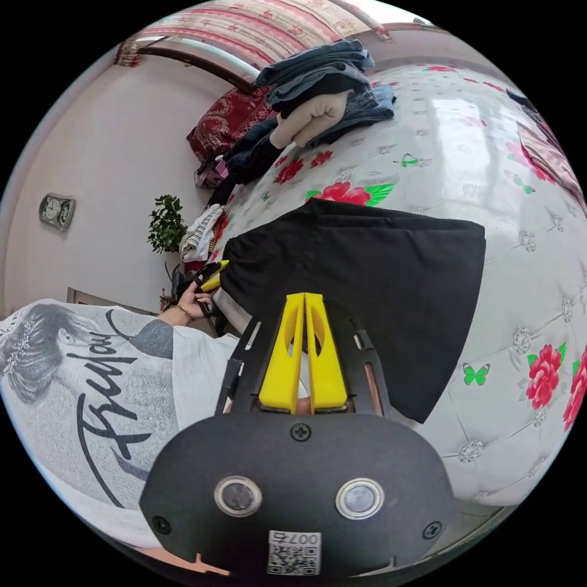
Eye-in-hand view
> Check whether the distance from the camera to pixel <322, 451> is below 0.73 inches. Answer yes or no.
No.
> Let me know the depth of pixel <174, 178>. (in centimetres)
111.4 centimetres.
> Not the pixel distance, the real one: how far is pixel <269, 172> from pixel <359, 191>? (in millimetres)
586 millimetres.
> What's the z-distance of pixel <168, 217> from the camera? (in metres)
0.936 metres.
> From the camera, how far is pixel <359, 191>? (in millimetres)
298 millimetres.
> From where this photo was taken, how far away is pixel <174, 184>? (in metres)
1.136 metres.
